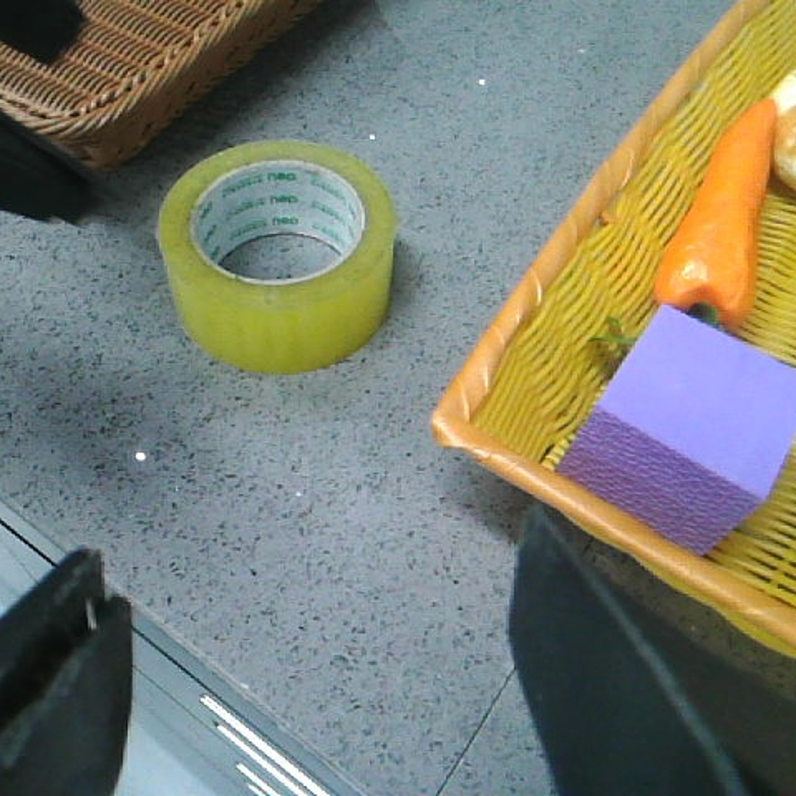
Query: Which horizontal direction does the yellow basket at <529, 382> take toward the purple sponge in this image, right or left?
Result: Right.
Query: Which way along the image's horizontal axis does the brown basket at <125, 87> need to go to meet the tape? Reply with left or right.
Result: Right.
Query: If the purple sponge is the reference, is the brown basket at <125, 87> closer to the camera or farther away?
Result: Farther.
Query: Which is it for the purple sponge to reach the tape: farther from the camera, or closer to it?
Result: Farther.
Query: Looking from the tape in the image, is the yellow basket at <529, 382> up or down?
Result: Down.
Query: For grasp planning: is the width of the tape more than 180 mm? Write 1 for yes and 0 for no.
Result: 0
